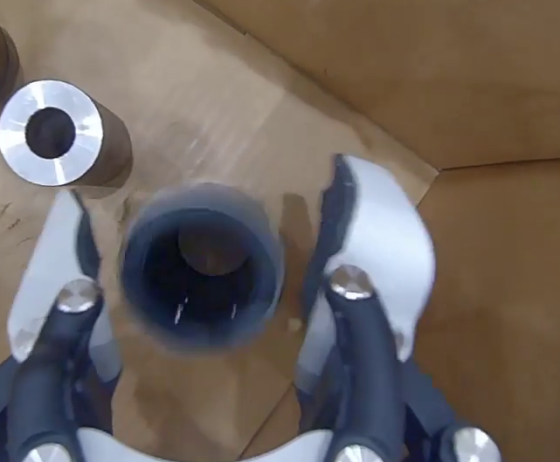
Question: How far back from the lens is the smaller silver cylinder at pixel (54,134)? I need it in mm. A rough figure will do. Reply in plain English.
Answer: About 140 mm.

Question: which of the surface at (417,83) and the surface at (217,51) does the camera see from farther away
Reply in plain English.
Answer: The surface at (217,51), I'd say.

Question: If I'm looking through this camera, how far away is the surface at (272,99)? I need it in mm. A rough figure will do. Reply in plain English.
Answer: Roughly 189 mm from the viewpoint.

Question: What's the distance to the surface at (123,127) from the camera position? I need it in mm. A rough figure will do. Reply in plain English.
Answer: Depth: 176 mm.

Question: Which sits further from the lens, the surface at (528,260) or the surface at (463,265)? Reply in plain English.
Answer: The surface at (463,265) is the farther one.

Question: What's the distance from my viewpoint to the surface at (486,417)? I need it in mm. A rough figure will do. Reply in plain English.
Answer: The depth is 107 mm.

